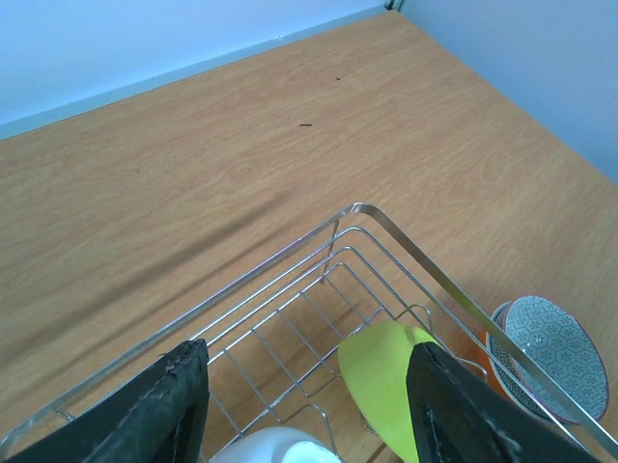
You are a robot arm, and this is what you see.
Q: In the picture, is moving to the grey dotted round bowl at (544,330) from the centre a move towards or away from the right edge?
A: towards
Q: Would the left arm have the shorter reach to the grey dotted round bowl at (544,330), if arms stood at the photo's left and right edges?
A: no
